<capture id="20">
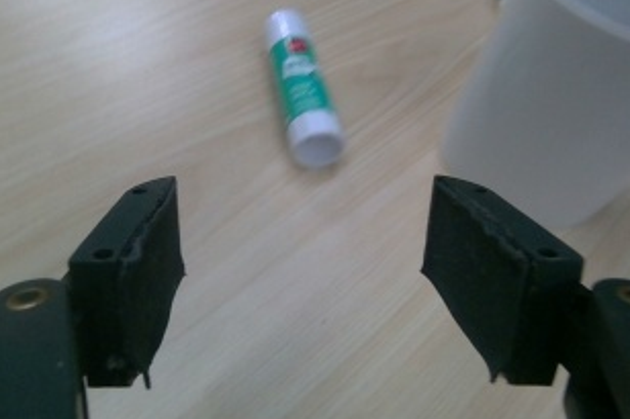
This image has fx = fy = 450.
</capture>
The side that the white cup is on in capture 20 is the right.
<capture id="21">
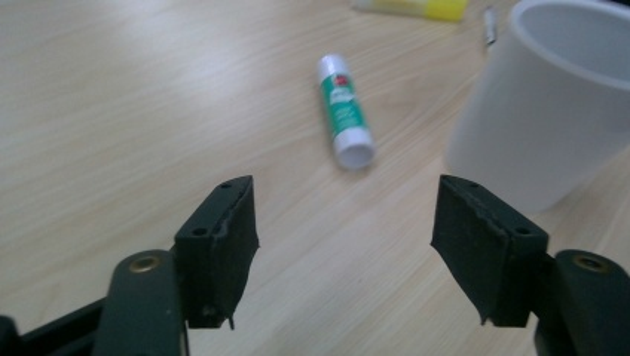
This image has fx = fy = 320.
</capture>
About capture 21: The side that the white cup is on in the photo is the right.
